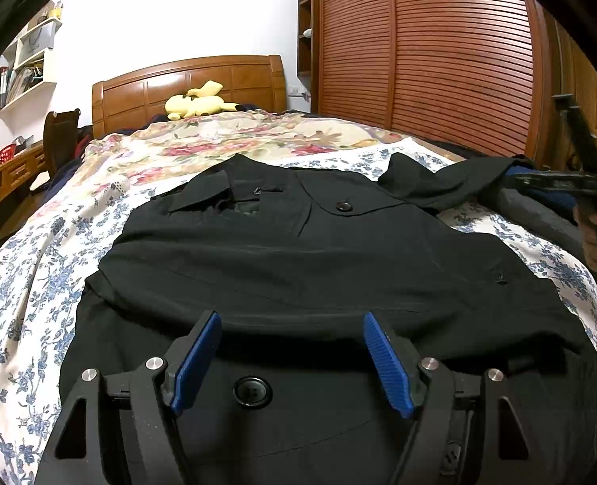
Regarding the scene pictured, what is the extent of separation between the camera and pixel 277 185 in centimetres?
38.5

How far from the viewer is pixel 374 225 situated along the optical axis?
290 millimetres

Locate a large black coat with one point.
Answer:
(282, 256)

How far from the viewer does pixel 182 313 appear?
0.500 feet

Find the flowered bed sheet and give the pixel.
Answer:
(27, 272)

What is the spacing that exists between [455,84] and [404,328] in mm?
913

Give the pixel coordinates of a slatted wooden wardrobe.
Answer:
(438, 65)

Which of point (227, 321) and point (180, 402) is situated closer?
point (180, 402)

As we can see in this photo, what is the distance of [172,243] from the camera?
229 mm

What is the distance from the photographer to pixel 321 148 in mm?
659

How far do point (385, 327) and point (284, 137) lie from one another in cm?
84.2

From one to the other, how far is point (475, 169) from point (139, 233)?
0.55 m

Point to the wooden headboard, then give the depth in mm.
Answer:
[186,84], 1200 mm

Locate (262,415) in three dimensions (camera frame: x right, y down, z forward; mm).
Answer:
(-20, 96, 112)

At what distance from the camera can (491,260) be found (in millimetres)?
203

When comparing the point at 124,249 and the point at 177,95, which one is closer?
the point at 124,249

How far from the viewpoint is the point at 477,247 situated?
0.725ft

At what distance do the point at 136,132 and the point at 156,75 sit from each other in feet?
1.58

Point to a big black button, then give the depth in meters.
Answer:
[252, 391], 0.124 meters

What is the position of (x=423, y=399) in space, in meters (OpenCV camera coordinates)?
(0.038, 0.047, 0.056)

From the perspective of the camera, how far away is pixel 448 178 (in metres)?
0.37

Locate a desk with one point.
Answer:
[7, 176]

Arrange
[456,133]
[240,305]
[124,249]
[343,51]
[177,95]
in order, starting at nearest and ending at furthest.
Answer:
1. [240,305]
2. [124,249]
3. [456,133]
4. [343,51]
5. [177,95]
